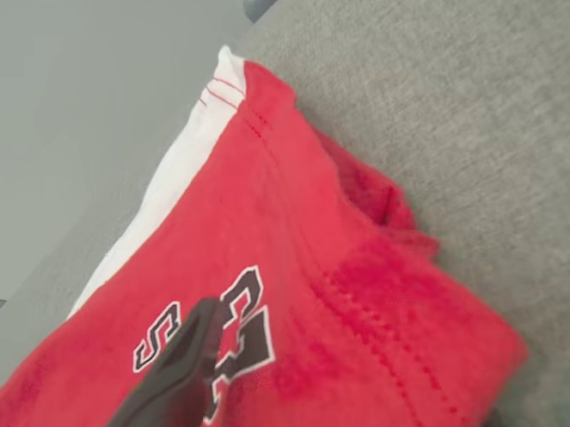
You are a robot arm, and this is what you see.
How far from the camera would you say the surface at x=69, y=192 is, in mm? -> Approximately 750 mm.
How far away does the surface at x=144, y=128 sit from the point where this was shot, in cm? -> Its depth is about 64.9 cm.
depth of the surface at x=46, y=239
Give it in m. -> 0.848 m, roughly.
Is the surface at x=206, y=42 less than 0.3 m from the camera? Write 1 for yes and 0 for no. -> 0
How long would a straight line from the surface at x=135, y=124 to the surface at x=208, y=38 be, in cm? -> Best guess: 17.5 cm.
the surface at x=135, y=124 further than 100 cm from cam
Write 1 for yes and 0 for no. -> 0
